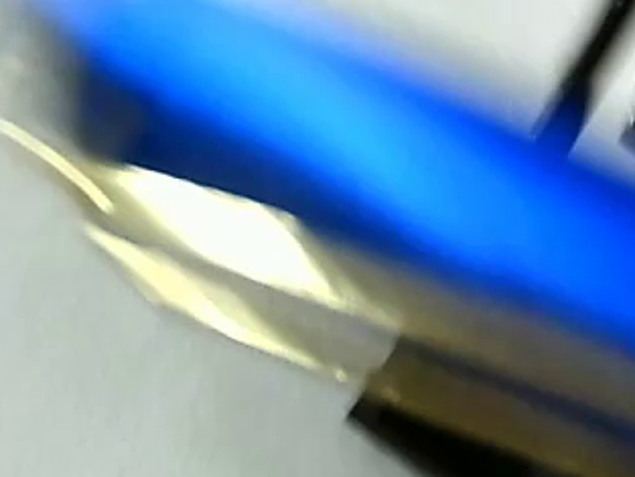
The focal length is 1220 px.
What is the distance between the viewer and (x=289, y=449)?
1.856ft

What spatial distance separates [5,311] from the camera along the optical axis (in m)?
0.581

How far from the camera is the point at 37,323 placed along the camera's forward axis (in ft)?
1.904

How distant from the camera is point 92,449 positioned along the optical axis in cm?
55.4

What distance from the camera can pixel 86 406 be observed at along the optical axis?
1.851ft

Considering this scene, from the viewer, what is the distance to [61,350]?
0.576m

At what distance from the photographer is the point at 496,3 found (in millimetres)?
647

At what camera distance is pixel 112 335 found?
583mm
